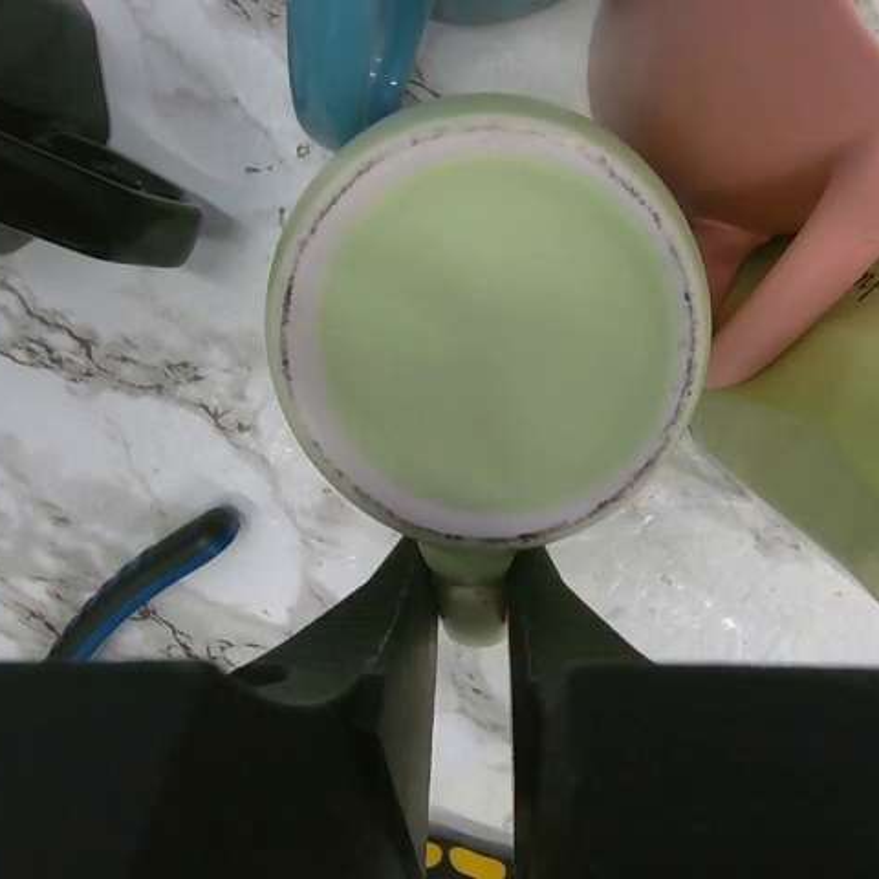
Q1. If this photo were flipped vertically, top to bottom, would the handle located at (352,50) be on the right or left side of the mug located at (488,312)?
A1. left

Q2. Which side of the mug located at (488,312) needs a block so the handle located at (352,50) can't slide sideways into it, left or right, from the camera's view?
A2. left

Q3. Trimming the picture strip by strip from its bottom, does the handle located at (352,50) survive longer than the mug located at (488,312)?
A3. yes

